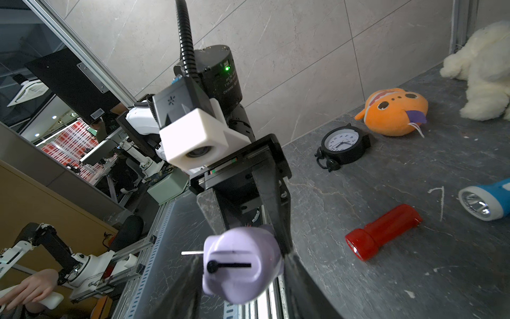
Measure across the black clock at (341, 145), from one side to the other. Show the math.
Physical span ≈ 10.7 cm
Opposite edges: (333, 129), (349, 162)
Span in the image = √((349 - 333)² + (162 - 129)²) = 37 px
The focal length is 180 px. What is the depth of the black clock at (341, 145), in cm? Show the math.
Distance from the camera = focal length × physical span / span in the image = 180 × 10.7 / 37 = 52.1 cm
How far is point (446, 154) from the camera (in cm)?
36.1
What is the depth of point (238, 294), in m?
0.09
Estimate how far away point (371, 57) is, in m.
0.59
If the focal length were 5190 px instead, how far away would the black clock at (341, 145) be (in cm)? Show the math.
Distance from the camera = focal length × physical span / span in the image = 5190 × 10.7 / 37 = 1500.9 cm
